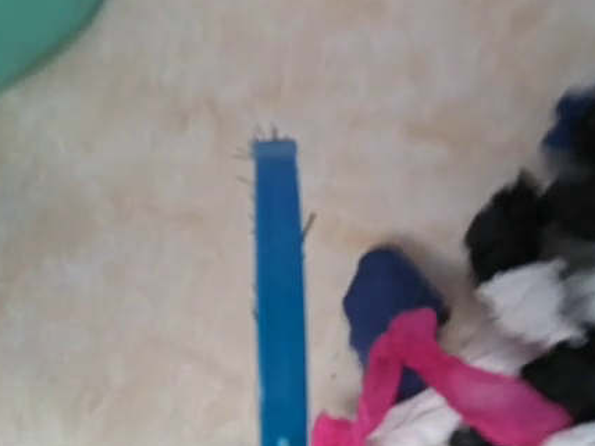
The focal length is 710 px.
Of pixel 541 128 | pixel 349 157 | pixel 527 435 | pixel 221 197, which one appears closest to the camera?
pixel 527 435

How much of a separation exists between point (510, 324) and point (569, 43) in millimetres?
119

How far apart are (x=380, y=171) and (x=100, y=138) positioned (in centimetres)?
18.0

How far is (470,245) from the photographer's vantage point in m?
0.253

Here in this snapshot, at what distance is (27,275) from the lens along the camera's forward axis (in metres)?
0.400

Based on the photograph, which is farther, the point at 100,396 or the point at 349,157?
the point at 100,396

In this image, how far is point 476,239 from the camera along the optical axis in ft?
0.823

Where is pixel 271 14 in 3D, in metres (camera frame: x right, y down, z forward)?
(-0.013, -0.108, 0.356)

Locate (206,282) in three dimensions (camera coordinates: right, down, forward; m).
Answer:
(-0.043, 0.028, 0.333)

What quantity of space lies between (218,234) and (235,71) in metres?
0.086

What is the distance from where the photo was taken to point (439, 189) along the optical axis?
0.286 meters

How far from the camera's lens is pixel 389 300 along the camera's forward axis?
26.4cm

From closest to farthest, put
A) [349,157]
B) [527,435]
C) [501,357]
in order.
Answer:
[527,435]
[501,357]
[349,157]

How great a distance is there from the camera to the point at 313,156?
320 millimetres

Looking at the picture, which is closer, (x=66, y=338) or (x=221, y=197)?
(x=221, y=197)

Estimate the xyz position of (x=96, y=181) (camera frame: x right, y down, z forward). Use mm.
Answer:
(-113, -23, 390)

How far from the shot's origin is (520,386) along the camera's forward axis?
0.227 metres

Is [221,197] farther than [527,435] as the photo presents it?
Yes

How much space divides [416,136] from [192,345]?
0.140 metres

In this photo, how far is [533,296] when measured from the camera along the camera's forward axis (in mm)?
229

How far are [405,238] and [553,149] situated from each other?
6.9cm

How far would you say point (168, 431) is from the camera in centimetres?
32.1

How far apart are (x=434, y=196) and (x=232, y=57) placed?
140mm
